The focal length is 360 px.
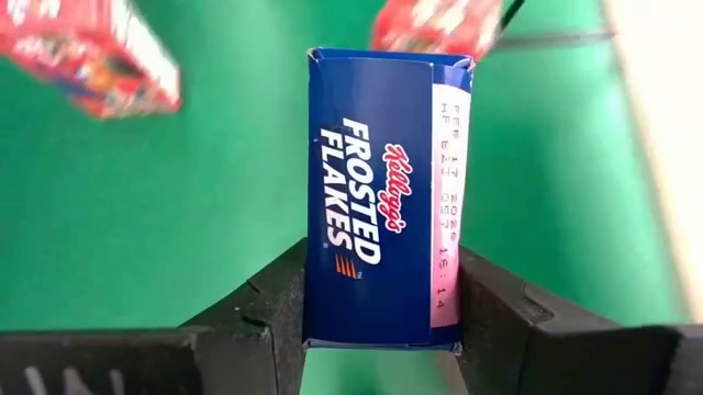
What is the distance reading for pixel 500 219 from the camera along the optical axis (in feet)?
1.110

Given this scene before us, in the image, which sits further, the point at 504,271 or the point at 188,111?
the point at 188,111

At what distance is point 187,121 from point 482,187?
291mm

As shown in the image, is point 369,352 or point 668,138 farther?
point 668,138

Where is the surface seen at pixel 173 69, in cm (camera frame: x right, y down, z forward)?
(-16.9, -12.1, 34.0)

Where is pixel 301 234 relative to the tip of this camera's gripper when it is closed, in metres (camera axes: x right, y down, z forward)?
(-0.053, 0.017, 0.215)

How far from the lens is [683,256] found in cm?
34.1

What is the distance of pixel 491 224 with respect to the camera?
0.337 meters

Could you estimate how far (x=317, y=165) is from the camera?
0.271 ft

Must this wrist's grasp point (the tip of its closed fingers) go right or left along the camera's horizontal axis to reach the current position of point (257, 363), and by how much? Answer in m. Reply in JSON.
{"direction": "left", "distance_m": 0.025}

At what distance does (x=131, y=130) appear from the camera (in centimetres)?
33.5

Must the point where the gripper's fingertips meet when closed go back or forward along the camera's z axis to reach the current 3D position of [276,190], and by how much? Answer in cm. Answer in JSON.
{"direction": "forward", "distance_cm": 22.2}

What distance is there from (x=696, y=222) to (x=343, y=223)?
0.438 metres

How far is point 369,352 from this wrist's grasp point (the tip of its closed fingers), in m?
0.230

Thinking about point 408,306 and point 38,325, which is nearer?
point 408,306

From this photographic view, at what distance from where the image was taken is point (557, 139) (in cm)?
35.9

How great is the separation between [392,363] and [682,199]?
1.092 ft

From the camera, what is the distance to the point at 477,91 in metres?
0.366

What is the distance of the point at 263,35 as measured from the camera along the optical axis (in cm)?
36.4

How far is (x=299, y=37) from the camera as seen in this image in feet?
1.199

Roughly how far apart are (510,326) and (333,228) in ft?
0.133

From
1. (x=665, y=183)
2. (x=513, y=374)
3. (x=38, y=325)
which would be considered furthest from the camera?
(x=665, y=183)

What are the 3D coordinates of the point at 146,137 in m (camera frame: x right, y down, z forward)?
(-0.190, -0.055, 0.334)

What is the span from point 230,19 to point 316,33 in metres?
0.091

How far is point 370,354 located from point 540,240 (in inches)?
7.53

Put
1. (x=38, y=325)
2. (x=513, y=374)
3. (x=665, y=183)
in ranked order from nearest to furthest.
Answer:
(x=513, y=374) → (x=38, y=325) → (x=665, y=183)

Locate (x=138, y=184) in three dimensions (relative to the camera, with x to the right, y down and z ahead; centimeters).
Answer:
(-19.2, -1.0, 32.4)
